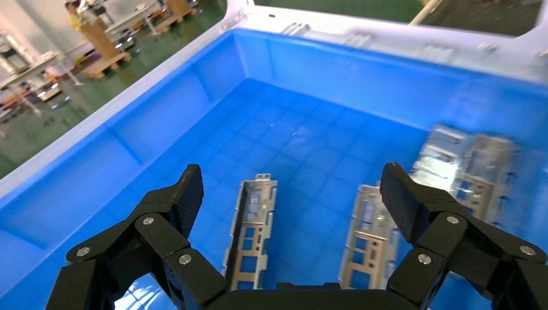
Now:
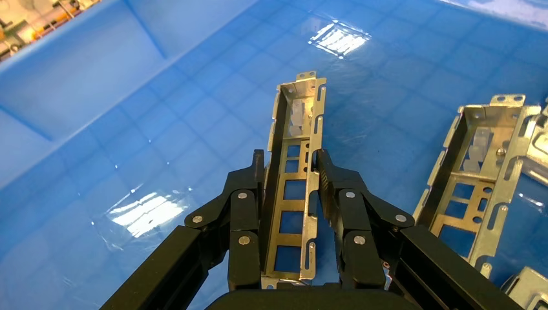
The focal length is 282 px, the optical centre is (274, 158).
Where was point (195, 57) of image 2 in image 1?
[166, 160]
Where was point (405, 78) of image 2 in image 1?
[325, 165]
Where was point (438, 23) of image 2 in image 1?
[343, 121]
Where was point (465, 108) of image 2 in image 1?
[362, 187]
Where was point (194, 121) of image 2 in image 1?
hidden
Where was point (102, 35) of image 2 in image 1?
[90, 157]
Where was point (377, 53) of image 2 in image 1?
[304, 147]
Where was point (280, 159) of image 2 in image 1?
[239, 239]
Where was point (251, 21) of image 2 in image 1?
[208, 126]
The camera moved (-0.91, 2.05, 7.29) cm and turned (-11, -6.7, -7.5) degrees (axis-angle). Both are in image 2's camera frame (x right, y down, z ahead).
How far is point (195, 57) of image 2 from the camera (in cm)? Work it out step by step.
Same point in image 1: (166, 160)
Lens distortion: small
Without the rotation = (166, 160) rotated by (11, 6.7, 7.5) degrees = (205, 94)
Shift in y = 94 - 57 = 37 px
Pixels from centre = 94 - 158 = -64 px
Depth = (focal length * move down - pixels from centre * move ahead) / shift = (282 * 2.05 - (-64) * 7.29) / 37 = (578.1 - (-466.56)) / 37 = 1044.66 / 37 = 28.2 cm
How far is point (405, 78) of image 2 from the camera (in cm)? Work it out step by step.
Same point in image 1: (325, 165)
Lens distortion: small
Without the rotation = (325, 165) rotated by (11, 6.7, 7.5) degrees = (363, 119)
Shift in x = 363 - 405 = -42 px
Pixels from centre = 363 - 274 = 89 px
Depth = (focal length * move right - pixels from centre * move ahead) / shift = (282 * (-0.91) - 89 * 7.29) / (-42) = (-256.62 - 648.81) / (-42) = -905.43 / (-42) = 21.6 cm
